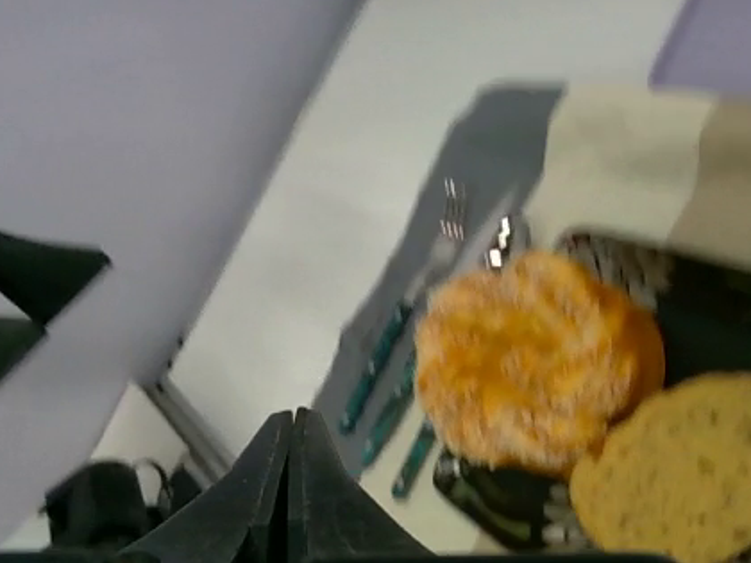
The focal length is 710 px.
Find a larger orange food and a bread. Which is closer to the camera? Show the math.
Larger orange food: at (539, 352), depth ≈ 35.6 cm
Bread: at (721, 456), depth ≈ 30.8 cm
Depths: 30.8 < 35.6
Answer: bread
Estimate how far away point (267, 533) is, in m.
0.083
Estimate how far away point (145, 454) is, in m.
0.768
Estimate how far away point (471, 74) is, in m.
0.602
